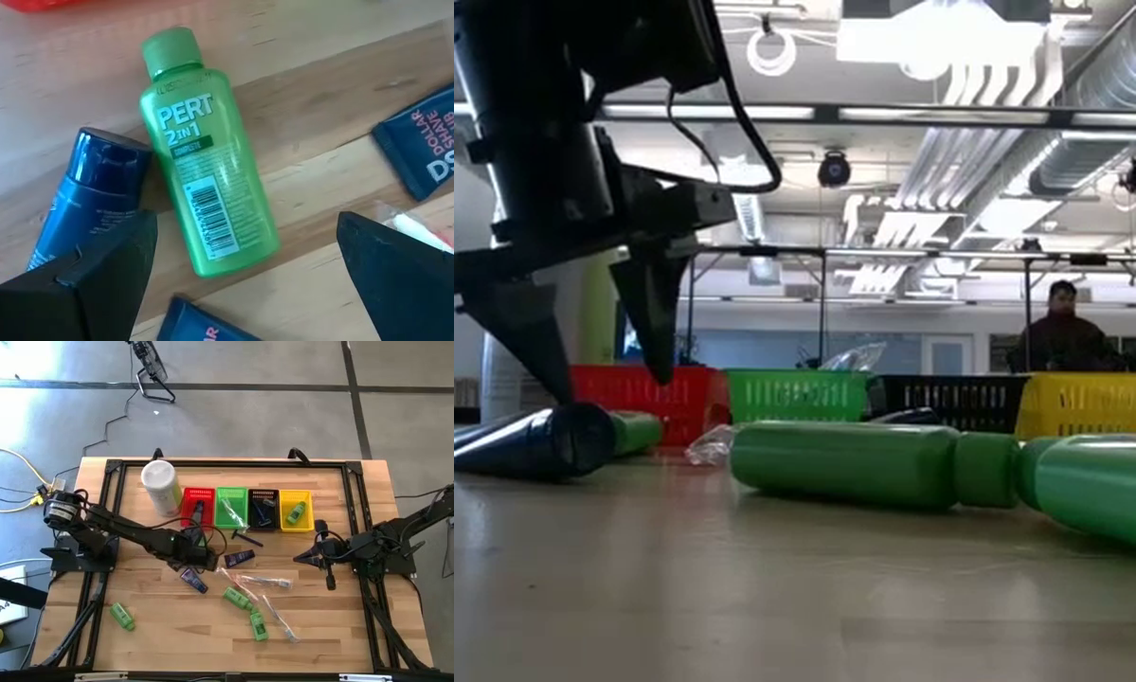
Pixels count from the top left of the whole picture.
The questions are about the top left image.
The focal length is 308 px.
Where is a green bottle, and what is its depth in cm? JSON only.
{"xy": [207, 171], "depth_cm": 11.4}
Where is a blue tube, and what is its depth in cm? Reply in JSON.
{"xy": [88, 193], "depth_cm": 10.7}
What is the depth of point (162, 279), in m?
0.14
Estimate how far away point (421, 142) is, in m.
0.15
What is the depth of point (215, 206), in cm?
11.5
